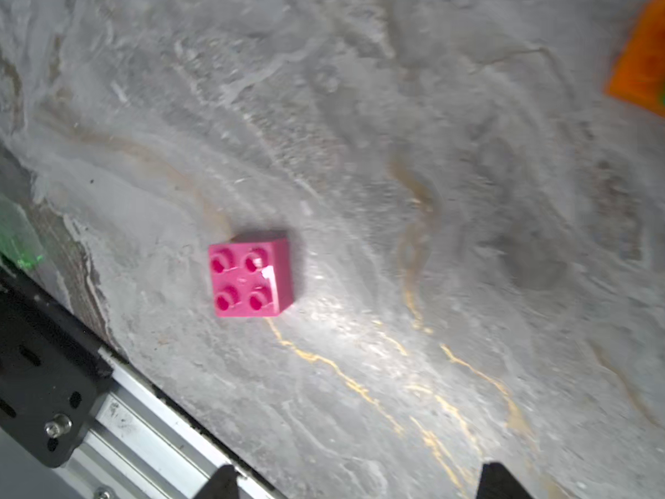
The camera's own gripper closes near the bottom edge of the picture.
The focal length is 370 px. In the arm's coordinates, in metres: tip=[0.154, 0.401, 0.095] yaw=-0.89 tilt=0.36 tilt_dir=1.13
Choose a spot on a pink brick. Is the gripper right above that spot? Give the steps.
Pink brick: at (248, 266)
Spot straight below the gripper: (394, 360)
Gap right in the picture ~ -0.064 m
Gap up in the picture ~ 0.043 m
Picture right, in the arm's axes = (cos(yaw), sin(yaw)) = (cos(-0.89), sin(-0.89)) = (0.629, -0.777)
Picture up, in the arm's axes = (-sin(yaw), cos(yaw)) = (0.777, 0.629)
Move = gap right * picture right + gap up * picture up = -0.064 * (0.629, -0.777) + 0.043 * (0.777, 0.629) = (-0.007, 0.077) m
New position = tip + move = (0.154, 0.401) + (-0.007, 0.077) = (0.147, 0.478) m
Distance to move = sqrt((-0.007)**2 + 0.077**2) = 0.077 m
Lined up (within 0.02 m)? 0.077 >= 0.02, so no
